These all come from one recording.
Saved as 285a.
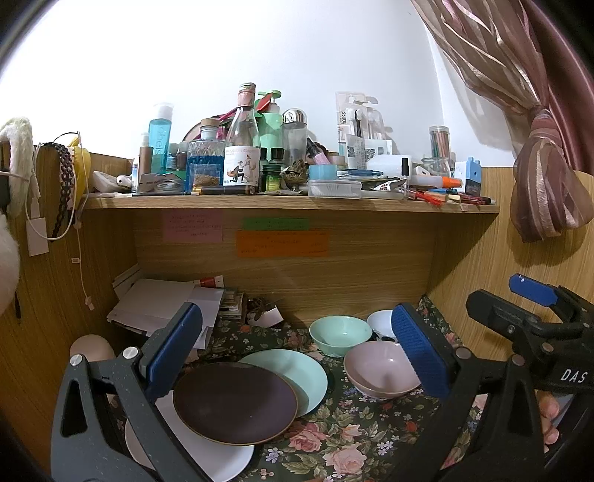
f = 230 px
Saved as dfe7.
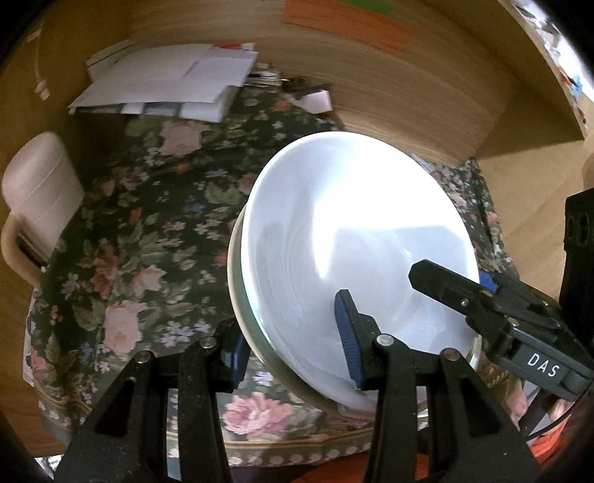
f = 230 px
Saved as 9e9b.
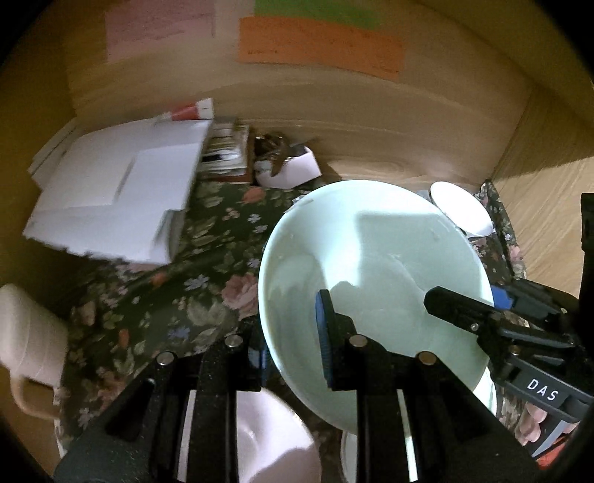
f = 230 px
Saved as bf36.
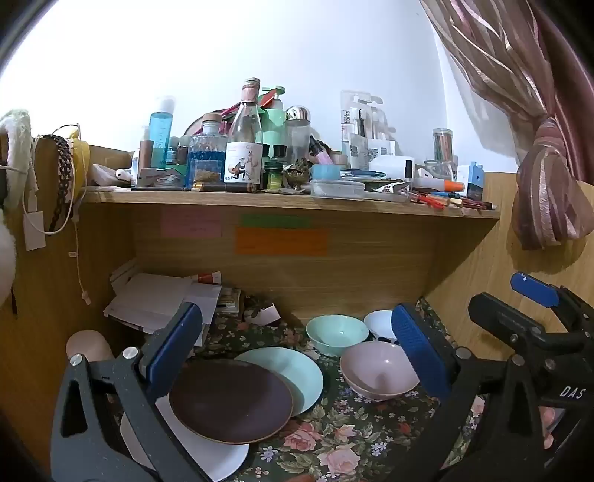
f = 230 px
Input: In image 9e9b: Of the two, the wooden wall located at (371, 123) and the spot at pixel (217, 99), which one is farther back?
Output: The wooden wall located at (371, 123).
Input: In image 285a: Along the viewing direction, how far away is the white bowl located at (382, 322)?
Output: 55.1 cm.
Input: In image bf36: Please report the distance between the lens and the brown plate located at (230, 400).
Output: 30.4 cm.
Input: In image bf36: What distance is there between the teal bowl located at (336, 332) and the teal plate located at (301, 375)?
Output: 17.2 cm.
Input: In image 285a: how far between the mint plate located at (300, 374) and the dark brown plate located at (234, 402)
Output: 14.3 cm.
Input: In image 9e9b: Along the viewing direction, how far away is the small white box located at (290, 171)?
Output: 25.1 cm.
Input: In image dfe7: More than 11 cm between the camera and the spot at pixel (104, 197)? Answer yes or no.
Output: Yes.
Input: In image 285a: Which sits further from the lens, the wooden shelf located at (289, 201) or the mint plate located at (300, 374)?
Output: The mint plate.
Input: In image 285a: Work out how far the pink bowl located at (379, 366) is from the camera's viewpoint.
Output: 38.8 cm.
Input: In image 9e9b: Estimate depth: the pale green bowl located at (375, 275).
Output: 14.6 cm.
